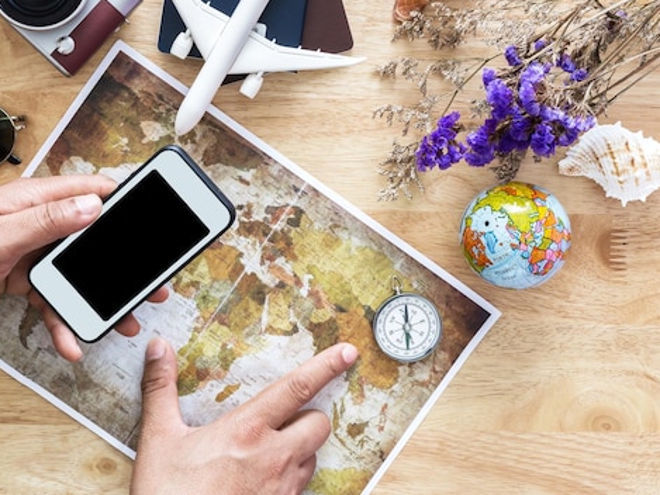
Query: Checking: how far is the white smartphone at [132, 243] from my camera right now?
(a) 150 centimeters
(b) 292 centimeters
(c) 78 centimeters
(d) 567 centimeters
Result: c
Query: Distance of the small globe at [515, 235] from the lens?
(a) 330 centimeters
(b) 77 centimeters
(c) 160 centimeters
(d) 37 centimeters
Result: b
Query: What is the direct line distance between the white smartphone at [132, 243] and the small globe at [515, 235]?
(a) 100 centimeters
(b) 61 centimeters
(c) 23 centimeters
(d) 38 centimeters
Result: c
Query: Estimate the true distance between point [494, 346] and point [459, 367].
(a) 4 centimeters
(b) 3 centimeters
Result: b
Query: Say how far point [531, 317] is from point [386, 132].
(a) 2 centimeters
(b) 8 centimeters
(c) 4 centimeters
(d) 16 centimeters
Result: d
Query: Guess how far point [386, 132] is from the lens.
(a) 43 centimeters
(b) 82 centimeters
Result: b
